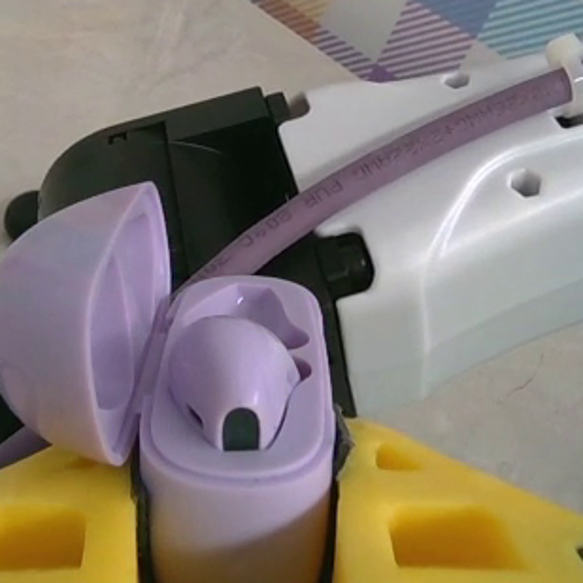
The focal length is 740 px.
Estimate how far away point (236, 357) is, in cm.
7.4
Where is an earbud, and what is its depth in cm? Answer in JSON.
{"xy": [233, 374], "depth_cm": 7.3}
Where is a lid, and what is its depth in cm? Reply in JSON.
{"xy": [74, 295], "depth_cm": 6.9}
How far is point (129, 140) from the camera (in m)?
0.169
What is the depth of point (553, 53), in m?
0.158
